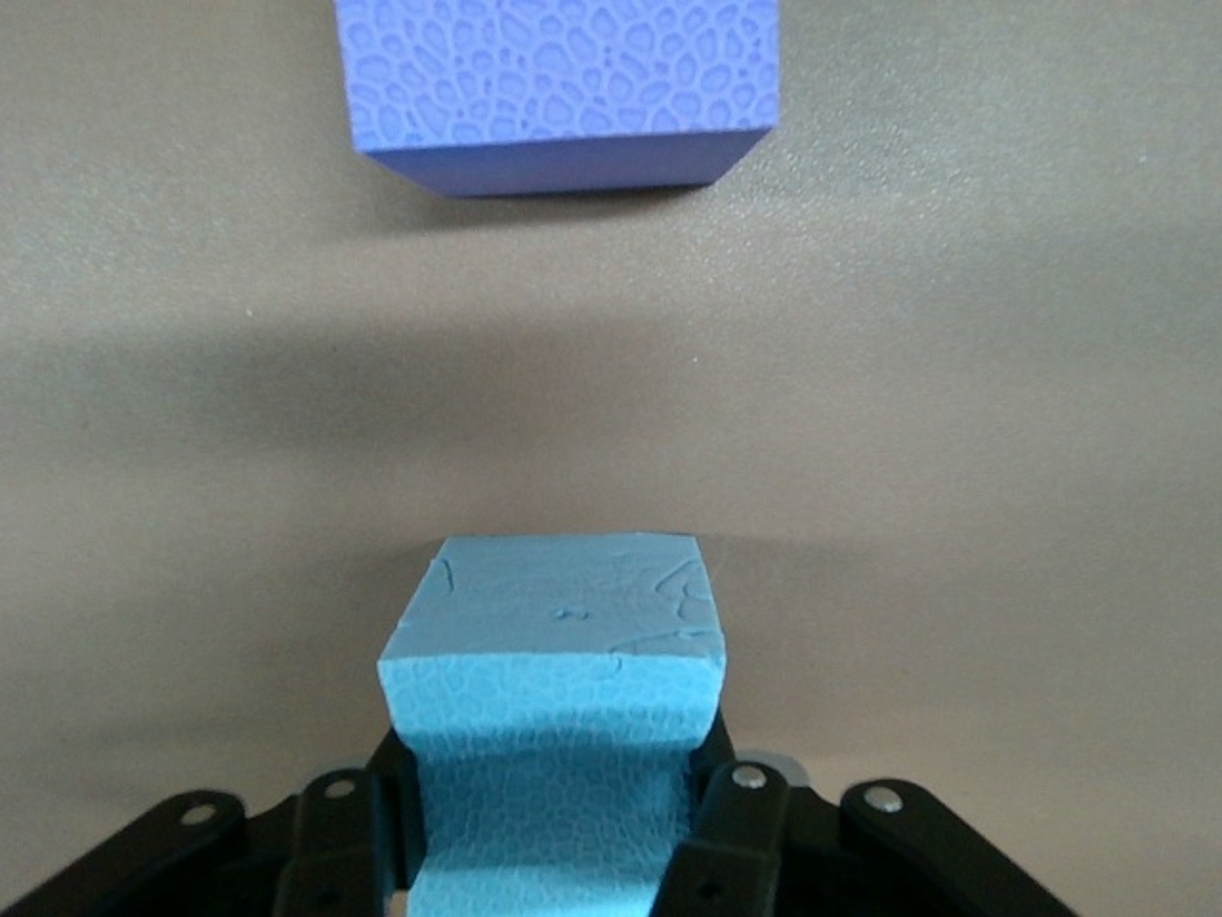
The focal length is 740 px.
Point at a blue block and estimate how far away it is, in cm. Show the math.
Position in the image: (478, 96)
Edges: (348, 98), (778, 98)
Apparent size = 778 - 348 = 430 px
Physical size ≈ 5.5 cm
Depth = focal length * physical size / apparent size = 740 * 5.5 / 430 = 9.5 cm
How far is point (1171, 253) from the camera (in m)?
0.162
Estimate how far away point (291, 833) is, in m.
0.108
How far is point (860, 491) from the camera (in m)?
0.174
